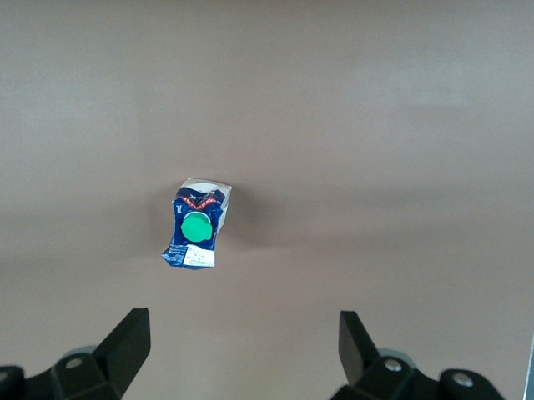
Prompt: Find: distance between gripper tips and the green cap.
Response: 21.6 centimeters

